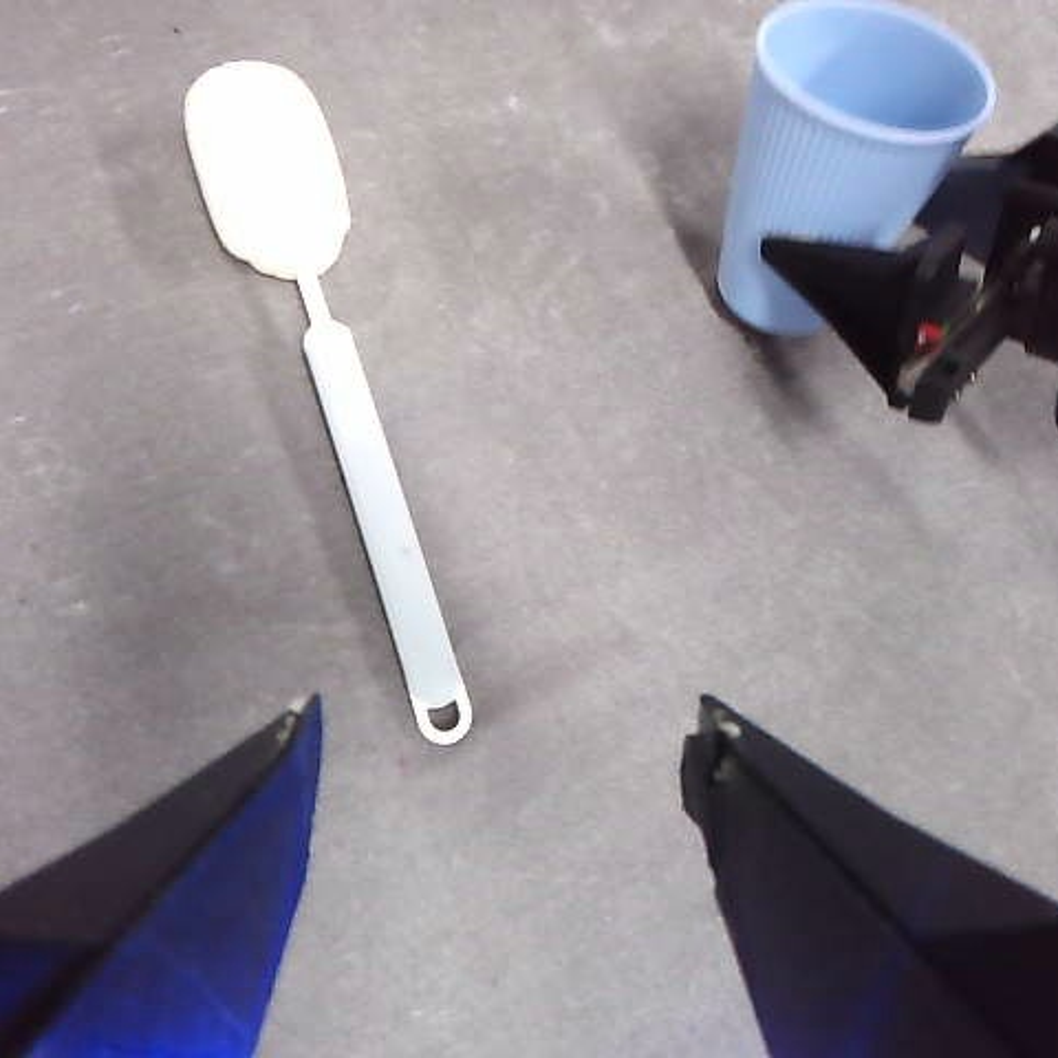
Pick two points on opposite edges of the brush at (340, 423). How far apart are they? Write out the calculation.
Actual size ~ 27.5 cm
Endpoints: (237, 62), (431, 742)
Size in the image = sqrt((431 - 237)**2 + (742 - 62)**2) = 707 px
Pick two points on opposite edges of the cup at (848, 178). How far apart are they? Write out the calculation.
Actual size ~ 7.6 cm
Endpoints: (747, 102), (910, 224)
Size in the image = sqrt((910 - 747)**2 + (224 - 102)**2) = 204 px
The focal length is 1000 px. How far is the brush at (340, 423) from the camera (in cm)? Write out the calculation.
Depth = focal length * actual size / size in the image = 1000 * 27.5 / 707 = 38.9 cm
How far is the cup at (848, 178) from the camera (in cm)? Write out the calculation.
Depth = focal length * actual size / size in the image = 1000 * 7.6 / 204 = 37.3 cm
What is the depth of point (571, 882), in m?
0.336
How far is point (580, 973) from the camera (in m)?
0.325
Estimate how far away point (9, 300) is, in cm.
39.4
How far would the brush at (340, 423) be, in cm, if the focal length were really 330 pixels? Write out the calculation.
Depth = focal length * actual size / size in the image = 330 * 27.5 / 707 = 12.8 cm
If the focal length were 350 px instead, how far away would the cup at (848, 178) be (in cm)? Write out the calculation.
Depth = focal length * actual size / size in the image = 350 * 7.6 / 204 = 13.0 cm
